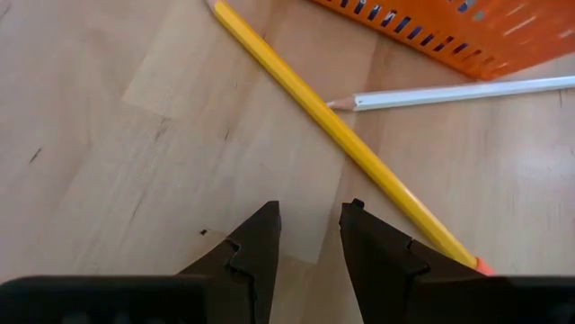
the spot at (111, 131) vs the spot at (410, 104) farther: spot at (410, 104)
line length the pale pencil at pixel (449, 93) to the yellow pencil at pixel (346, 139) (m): 0.06
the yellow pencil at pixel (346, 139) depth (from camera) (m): 0.11
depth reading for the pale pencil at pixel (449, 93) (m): 0.13
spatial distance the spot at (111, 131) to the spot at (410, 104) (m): 0.12
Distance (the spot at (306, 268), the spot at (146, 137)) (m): 0.07
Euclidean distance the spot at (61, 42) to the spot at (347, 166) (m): 0.12
